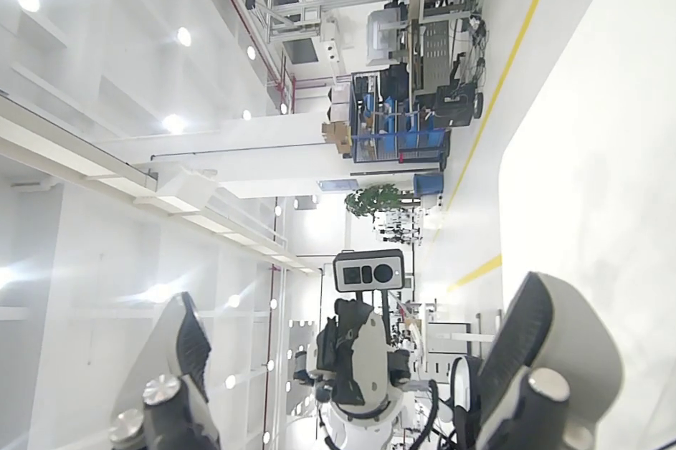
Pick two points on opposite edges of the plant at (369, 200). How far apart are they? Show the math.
Actual size ≈ 105.9 cm
Edge pixels: (346, 207), (399, 192)
Size in the image = √((399 − 346)² + (207 − 192)²) = 55 px
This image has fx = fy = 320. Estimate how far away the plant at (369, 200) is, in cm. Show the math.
Distance = focal length × actual size ÷ size in the image = 320 × 105.9 ÷ 55 = 616.1 cm
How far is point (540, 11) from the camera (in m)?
1.96
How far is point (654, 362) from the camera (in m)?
0.23
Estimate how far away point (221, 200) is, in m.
6.33
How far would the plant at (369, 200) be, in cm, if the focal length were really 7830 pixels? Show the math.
Distance = focal length × actual size ÷ size in the image = 7830 × 105.9 ÷ 55 = 15076.3 cm
